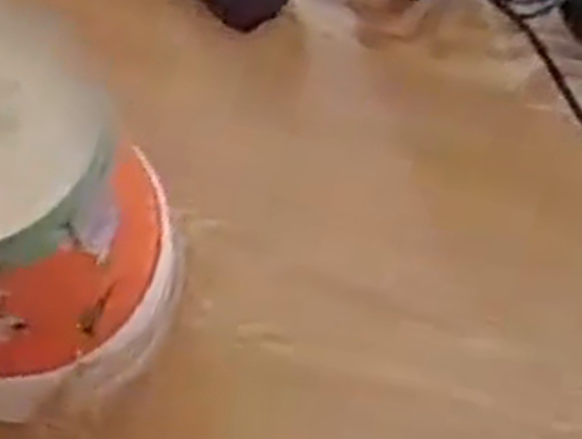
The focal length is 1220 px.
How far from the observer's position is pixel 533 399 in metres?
0.69

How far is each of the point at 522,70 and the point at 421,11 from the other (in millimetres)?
73

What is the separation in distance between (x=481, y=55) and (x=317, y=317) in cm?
19.8

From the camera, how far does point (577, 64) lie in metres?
0.79

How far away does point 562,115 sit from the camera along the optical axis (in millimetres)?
758

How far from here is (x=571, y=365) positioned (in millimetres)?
697

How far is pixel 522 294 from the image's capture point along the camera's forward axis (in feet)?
2.33

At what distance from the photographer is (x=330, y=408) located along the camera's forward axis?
69.1 cm

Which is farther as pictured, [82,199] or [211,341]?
[211,341]

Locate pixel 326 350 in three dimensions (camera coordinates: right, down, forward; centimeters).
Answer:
(2.0, 7.5, 70.1)

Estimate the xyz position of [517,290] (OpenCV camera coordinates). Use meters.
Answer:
(0.130, 0.041, 0.712)

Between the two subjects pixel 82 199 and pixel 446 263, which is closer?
pixel 82 199

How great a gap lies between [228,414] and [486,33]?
0.941ft

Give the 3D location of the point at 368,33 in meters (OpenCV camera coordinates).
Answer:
(0.048, -0.117, 0.781)

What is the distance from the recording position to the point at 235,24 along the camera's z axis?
2.538 feet

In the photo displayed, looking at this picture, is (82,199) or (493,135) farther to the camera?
(493,135)

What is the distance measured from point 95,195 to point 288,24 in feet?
0.94

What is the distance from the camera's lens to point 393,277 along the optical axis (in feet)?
2.34

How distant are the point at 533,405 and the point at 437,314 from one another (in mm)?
73

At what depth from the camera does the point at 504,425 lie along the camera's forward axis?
0.69 meters
